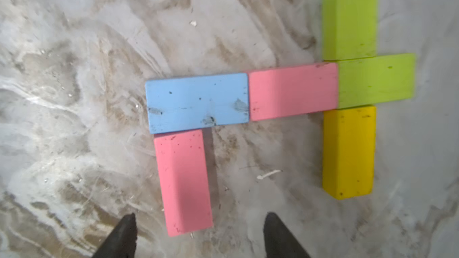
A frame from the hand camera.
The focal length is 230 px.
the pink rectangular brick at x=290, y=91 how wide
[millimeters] 28 mm
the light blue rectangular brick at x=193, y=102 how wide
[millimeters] 28 mm
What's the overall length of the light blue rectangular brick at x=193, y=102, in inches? 2.4 in
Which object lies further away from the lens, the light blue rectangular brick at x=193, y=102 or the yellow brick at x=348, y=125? the yellow brick
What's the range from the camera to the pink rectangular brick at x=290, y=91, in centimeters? 14.3 cm
